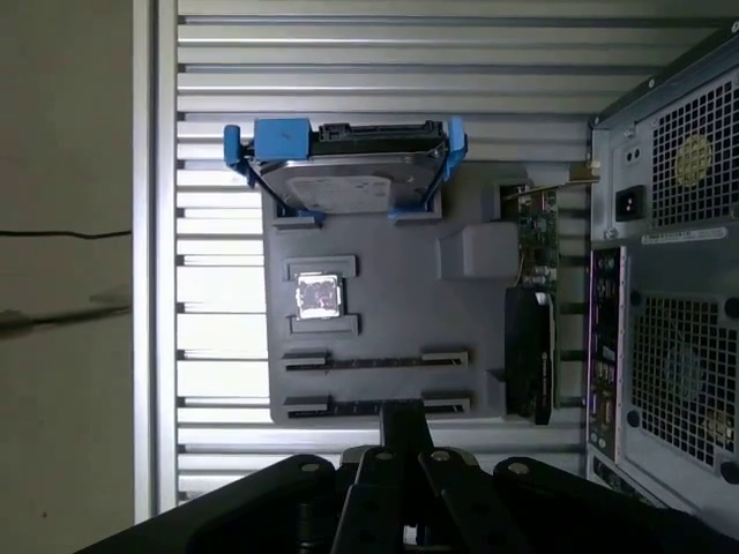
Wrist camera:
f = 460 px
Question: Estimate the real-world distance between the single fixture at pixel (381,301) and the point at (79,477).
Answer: 125.9 centimeters.

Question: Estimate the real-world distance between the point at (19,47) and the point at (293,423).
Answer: 135.9 centimeters.

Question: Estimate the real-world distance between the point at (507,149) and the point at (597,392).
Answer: 20.6 centimeters.

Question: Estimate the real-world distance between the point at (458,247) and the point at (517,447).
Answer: 21.6 centimeters.

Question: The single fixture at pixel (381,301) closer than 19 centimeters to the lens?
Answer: No.

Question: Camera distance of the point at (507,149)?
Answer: 37.4 centimeters.

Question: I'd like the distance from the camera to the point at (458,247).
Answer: 24.9 centimeters.

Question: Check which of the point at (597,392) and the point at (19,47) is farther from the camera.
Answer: The point at (19,47).

